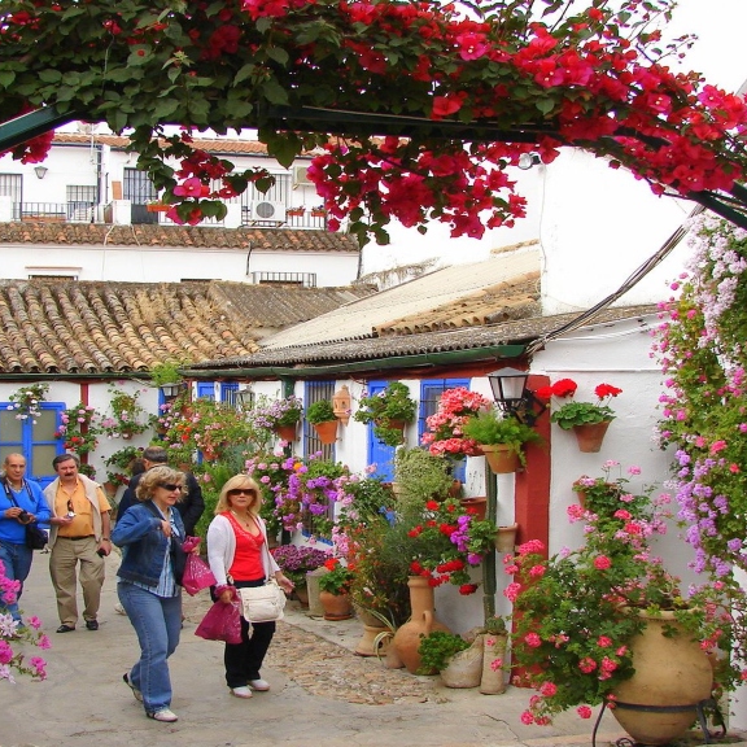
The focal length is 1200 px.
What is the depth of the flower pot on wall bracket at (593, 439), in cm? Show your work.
Opposite edges: (571, 430), (607, 430)
Physical span: about 26.7 cm
Span in pixels = 607 - 571 = 36 px
Depth = focal length * physical span / span in pixels = 1200 * 26.7 / 36 = 890.0 cm
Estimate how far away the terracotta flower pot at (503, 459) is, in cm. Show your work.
Opposite edges: (482, 452), (520, 453)
Physical span: about 28.4 cm
Span in pixels = sqrt((520 - 482)^2 + (453 - 452)^2) = 38 px
Depth = focal length * physical span / span in pixels = 1200 * 28.4 / 38 = 896.8 cm
